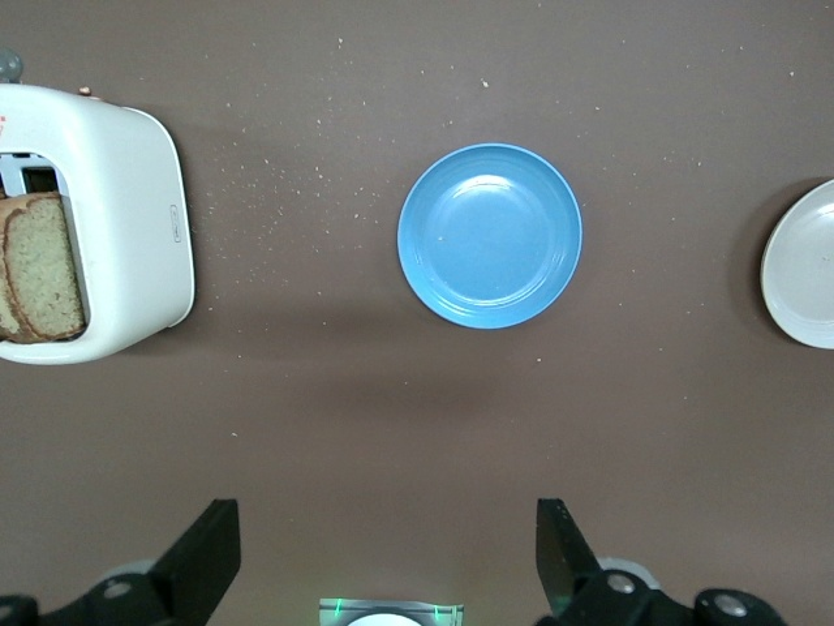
Which of the bread at (x=42, y=309) and the white toaster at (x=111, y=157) is closer to the fingertips of the robot arm?

The bread.

Is the blue plate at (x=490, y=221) still farther away than 20 centimetres along the line the tool tip is pointing?

Yes.

In order to align with the blue plate, should the arm translate left or right?

Right.

